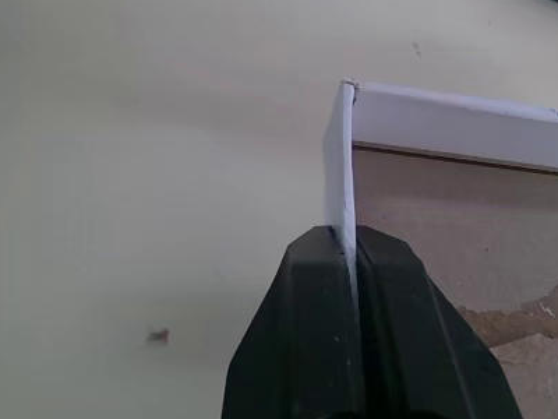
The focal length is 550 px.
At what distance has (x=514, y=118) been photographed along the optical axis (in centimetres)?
11.2

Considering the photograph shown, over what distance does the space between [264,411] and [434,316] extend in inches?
0.94

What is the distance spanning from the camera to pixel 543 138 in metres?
0.12

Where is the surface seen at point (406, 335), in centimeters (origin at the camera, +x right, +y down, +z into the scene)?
(1.5, 1.5, 6.4)

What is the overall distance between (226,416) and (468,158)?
0.272 feet

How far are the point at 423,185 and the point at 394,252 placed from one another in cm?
4.1

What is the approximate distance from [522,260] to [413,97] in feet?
0.14

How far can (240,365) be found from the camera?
0.219 ft

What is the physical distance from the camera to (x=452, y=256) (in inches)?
4.39

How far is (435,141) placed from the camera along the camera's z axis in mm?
117

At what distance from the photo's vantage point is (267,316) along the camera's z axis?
7.1cm

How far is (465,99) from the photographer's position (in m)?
0.11

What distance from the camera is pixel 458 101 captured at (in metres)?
0.11

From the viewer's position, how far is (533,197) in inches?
4.77

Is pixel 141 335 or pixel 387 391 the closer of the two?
pixel 387 391

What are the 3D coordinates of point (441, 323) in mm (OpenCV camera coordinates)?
(20, 14, 67)

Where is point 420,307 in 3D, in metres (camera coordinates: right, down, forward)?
(0.018, 0.012, 0.068)

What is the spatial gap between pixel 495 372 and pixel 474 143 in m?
0.07

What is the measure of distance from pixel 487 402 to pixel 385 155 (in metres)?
0.07
